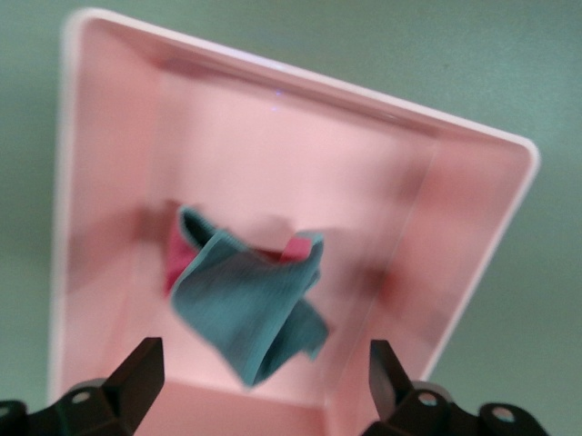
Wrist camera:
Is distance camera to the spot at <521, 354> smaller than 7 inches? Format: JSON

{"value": false}

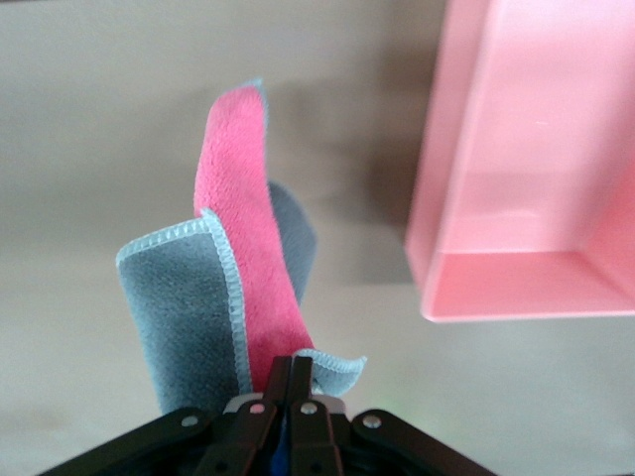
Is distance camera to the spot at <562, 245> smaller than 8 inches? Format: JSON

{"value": false}

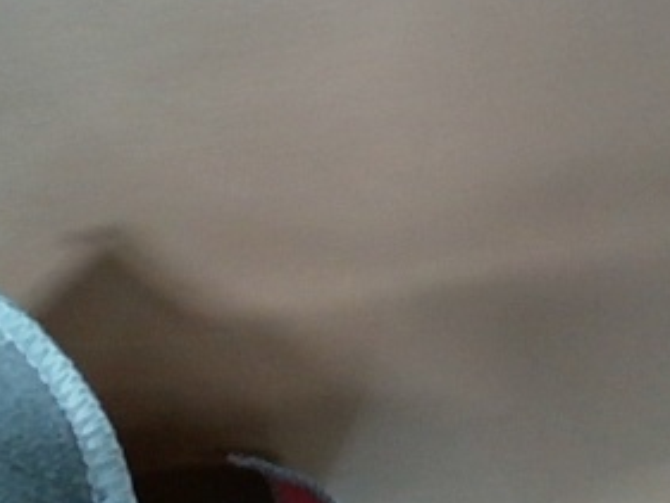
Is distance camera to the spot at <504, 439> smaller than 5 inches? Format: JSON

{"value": false}

